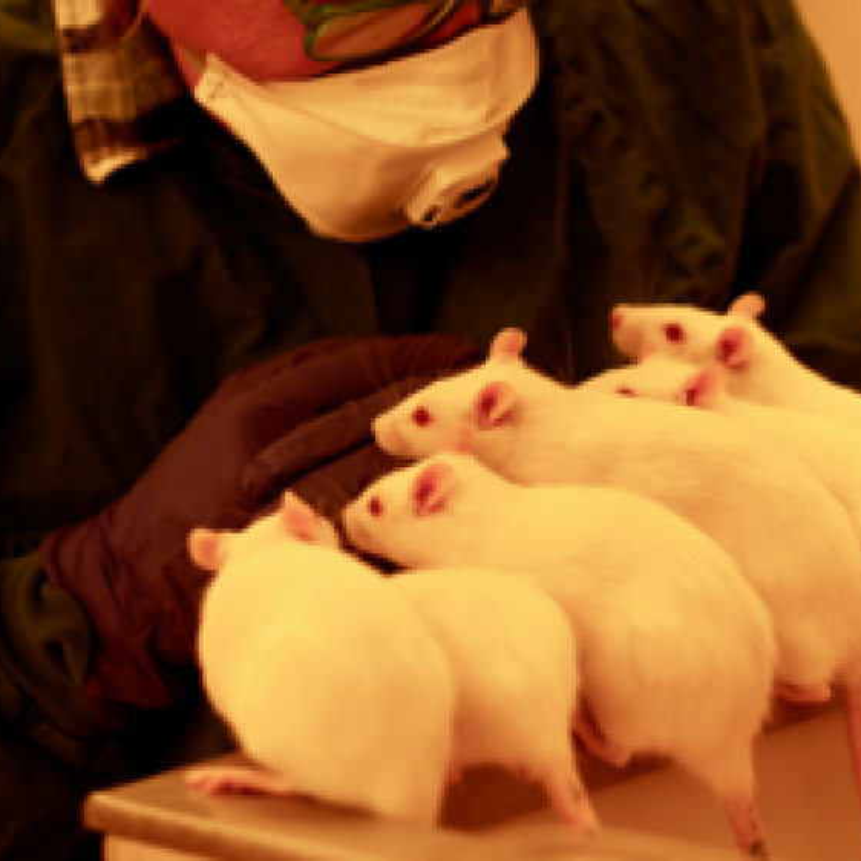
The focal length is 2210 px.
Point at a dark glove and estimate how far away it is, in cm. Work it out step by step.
Pixel: (229, 492)
Endpoints: (85, 685), (446, 336)
Size in the image = √((446 - 85)² + (685 - 336)²) = 502 px
Actual size ≈ 20.6 cm
Depth = focal length × actual size / size in the image = 2210 × 20.6 / 502 = 90.7 cm
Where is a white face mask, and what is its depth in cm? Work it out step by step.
Pixel: (386, 132)
Endpoints: (255, 153), (521, 104)
Size in the image = √((521 - 255)² + (153 - 104)²) = 270 px
Actual size ≈ 12.6 cm
Depth = focal length × actual size / size in the image = 2210 × 12.6 / 270 = 103.1 cm
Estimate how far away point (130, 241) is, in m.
1.083
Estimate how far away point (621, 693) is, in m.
0.670
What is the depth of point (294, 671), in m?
0.626
